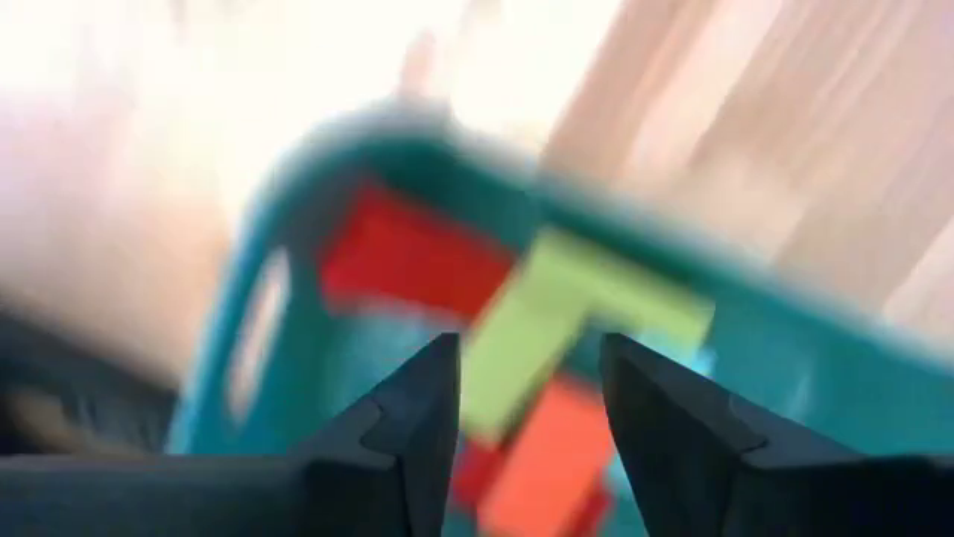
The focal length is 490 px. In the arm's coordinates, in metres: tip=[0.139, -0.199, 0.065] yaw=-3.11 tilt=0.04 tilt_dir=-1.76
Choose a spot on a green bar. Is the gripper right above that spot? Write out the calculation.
Green bar: at (626, 299)
Where the gripper would land: (509, 272)
Error right in the image ≈ 0.040 m
Error up in the image ≈ -0.007 m
Image right, in the arm's axes = (cos(yaw), sin(yaw)) = (cos(-3.11), sin(-3.11)) = (-1.000, -0.032)
Image up, in the arm's axes = (-sin(yaw), cos(yaw)) = (0.032, -1.000)
Move = error right * image right + error up * image up = 0.040 * (-1.000, -0.032) + (-0.007) * (0.032, -1.000) = (-0.040, 0.006) m
New position = tip + move = (0.139, -0.199) + (-0.040, 0.006) = (0.099, -0.193) m
Length of the move = sqrt((-0.040)^2 + 0.006^2) = 0.040 m
Lined up (within 0.02 m)? 0.040 >= 0.02, so no
